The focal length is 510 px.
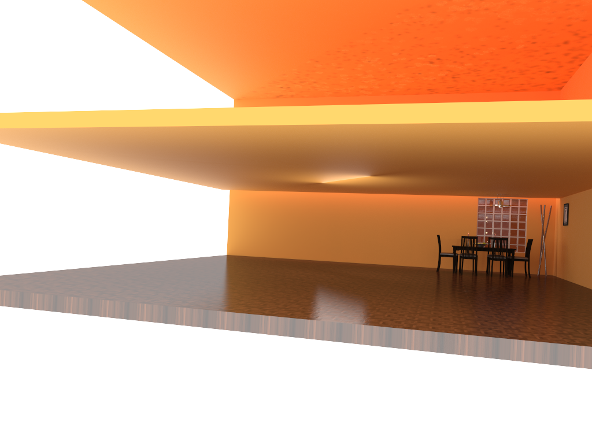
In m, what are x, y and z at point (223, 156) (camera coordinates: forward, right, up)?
(6.93, -0.98, 0.88)

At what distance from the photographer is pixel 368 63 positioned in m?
10.4

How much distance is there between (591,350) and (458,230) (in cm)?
848

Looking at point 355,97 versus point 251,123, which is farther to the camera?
point 355,97

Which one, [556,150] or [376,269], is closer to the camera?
[556,150]

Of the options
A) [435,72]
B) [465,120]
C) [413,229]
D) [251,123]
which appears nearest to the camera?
[465,120]

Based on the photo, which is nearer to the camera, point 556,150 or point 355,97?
point 556,150

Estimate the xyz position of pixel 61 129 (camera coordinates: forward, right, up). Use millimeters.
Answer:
(5378, -2459, 967)

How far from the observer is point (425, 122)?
426 cm

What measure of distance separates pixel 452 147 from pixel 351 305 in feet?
6.46

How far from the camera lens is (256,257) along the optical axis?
13.2m

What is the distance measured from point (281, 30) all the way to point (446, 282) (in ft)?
16.9

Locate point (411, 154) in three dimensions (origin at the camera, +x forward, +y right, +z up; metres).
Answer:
(5.98, 1.34, 0.79)

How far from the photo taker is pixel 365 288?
7.13 meters

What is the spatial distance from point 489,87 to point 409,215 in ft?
11.3

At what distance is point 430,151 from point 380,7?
3238 millimetres

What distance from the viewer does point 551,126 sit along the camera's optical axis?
164 inches

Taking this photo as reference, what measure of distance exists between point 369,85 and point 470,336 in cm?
879

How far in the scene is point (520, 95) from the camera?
11.9 meters

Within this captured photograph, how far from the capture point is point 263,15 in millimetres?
8264

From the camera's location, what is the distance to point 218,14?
8.30m

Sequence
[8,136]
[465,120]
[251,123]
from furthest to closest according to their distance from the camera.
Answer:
[8,136] → [251,123] → [465,120]

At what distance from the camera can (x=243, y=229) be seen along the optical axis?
13670 millimetres
